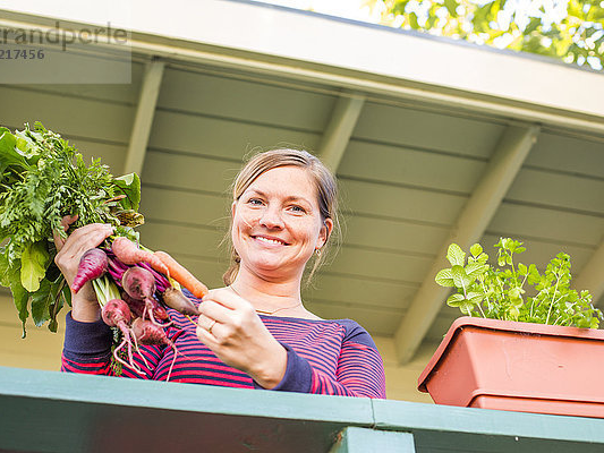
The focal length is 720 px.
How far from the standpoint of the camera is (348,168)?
221 cm

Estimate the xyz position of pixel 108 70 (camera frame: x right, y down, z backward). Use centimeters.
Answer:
(-53, -43, -197)

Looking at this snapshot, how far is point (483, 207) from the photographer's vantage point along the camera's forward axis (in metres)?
2.23

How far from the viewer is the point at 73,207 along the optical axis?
1.09 m

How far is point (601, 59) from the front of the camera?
3388mm

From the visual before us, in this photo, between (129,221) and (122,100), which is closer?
(129,221)

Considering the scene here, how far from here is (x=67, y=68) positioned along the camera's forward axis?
6.44ft

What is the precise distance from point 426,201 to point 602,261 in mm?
643

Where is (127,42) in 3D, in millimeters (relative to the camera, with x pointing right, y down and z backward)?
(-439, -464, -1800)

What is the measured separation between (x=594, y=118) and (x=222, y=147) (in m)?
1.08

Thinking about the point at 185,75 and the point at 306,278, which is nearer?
the point at 185,75

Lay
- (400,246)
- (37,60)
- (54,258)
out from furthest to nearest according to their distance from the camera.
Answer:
(400,246), (37,60), (54,258)

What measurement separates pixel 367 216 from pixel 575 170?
660 millimetres

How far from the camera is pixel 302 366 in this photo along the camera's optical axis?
0.93m

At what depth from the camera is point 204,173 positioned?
86.7 inches

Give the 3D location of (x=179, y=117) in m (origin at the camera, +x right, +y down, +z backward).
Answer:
(-0.36, -0.32, -2.09)

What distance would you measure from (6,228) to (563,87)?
5.15ft

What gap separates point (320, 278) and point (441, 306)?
446 millimetres

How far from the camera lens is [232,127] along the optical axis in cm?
210

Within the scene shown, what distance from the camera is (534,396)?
1.06 m

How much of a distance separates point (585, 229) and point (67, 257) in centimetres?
184

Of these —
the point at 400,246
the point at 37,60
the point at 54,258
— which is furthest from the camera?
the point at 400,246

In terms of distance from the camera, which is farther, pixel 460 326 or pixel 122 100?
pixel 122 100
